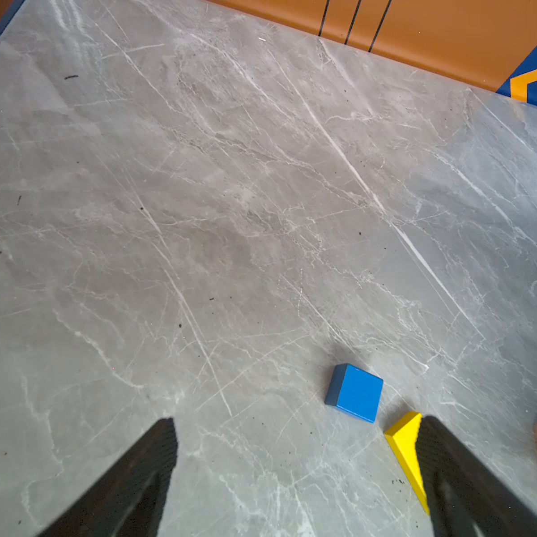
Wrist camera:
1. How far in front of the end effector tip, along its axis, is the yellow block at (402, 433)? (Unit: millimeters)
Roughly 87 millimeters.
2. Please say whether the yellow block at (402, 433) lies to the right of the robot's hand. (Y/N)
Y
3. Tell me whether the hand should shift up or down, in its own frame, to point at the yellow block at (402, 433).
It's down.
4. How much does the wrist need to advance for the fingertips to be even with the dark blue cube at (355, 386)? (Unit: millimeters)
95 millimeters along the approach axis.
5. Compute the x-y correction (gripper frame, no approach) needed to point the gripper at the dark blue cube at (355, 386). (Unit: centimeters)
Shift 4.3 centimeters right and 8.4 centimeters down.
